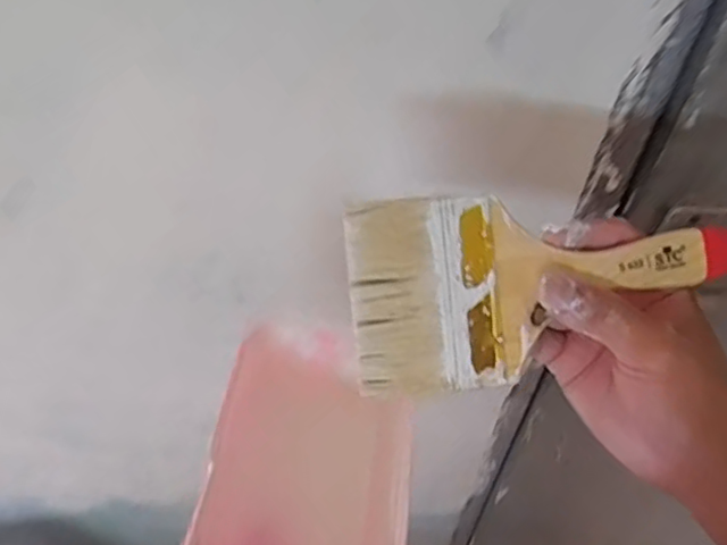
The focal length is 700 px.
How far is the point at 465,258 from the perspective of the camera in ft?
1.087

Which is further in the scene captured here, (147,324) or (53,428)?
(53,428)

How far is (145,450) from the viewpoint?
88.5 cm

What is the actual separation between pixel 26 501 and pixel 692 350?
100.8 cm

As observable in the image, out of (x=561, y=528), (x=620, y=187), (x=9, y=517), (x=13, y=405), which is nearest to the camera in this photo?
(x=620, y=187)

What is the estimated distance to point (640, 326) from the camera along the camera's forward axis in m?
0.318

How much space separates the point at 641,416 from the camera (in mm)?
329

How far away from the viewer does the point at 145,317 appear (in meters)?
0.672

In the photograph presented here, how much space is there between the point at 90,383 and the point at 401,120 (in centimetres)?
48.2

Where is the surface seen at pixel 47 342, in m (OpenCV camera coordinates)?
(-0.318, 0.070, 0.705)

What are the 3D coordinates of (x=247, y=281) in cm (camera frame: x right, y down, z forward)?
(-10.4, 0.8, 62.8)

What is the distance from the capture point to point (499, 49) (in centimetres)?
44.3

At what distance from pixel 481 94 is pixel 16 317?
0.484 meters

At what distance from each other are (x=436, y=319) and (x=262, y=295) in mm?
334

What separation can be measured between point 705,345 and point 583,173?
0.238 metres

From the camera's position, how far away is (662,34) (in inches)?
17.22

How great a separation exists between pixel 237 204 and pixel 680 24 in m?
0.342

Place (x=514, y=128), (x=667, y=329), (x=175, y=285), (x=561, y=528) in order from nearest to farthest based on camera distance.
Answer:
(x=667, y=329) < (x=514, y=128) < (x=175, y=285) < (x=561, y=528)

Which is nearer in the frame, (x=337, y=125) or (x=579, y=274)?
(x=579, y=274)

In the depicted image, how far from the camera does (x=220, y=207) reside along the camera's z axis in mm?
568

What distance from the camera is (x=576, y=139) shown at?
0.511 m

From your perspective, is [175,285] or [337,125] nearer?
[337,125]

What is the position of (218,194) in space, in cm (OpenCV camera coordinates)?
(-11.5, -6.2, 55.8)
